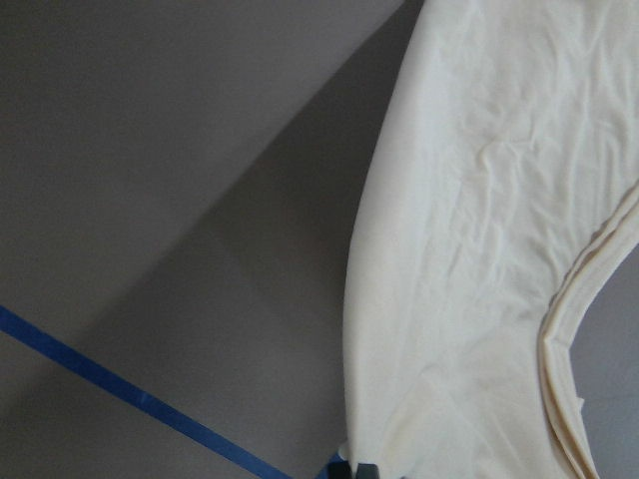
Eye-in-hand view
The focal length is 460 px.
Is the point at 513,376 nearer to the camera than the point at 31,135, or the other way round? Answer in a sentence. Between the point at 31,135 and the point at 513,376, the one that comes first in depth is the point at 31,135.
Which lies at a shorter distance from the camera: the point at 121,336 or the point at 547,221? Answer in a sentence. Looking at the point at 121,336 and the point at 547,221, what sits nearer the lens is the point at 121,336.
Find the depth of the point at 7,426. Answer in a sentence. From the viewpoint of this photo, the point at 7,426 is 235 mm away.
